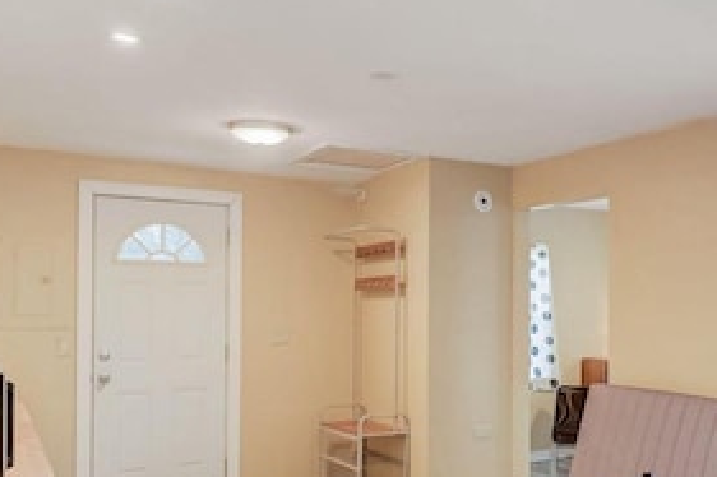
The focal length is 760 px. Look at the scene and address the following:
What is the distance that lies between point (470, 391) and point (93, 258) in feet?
8.41

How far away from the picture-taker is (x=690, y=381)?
3.57 meters

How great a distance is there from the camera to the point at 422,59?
303cm

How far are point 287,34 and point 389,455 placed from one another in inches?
132

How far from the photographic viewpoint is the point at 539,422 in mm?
6545

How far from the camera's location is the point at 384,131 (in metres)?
4.28

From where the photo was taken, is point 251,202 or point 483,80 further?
point 251,202

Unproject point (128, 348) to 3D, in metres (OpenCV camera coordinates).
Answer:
(-1.45, 0.75, 5.34)

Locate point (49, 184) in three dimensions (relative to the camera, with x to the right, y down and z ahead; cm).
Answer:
(-185, -30, 526)

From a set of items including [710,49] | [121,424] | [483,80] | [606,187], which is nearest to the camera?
[710,49]

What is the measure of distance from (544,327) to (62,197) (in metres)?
3.80

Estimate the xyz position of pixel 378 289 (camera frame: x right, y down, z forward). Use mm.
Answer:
(179, 379, 5512)

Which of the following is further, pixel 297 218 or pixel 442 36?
pixel 297 218

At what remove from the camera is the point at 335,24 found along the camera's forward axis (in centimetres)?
273

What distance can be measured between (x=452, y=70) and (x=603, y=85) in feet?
2.18

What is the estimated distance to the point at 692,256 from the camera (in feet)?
11.8

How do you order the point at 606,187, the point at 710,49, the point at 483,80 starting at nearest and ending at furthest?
the point at 710,49 → the point at 483,80 → the point at 606,187

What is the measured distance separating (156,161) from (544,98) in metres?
2.94

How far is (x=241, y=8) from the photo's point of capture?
2.66m

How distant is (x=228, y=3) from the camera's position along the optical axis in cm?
262

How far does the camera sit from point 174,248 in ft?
18.1

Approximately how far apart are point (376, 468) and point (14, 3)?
3.79 m
